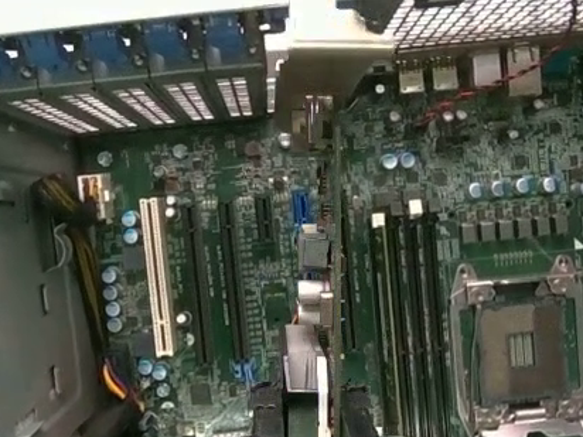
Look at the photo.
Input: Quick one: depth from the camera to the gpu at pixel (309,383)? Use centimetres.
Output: 14.2 centimetres
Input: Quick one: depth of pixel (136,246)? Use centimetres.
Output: 30.2 centimetres
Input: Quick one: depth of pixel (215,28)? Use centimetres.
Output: 18.9 centimetres
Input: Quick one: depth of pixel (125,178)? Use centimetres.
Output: 30.7 centimetres
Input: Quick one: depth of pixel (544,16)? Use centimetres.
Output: 23.9 centimetres
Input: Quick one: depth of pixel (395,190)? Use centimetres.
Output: 31.1 centimetres
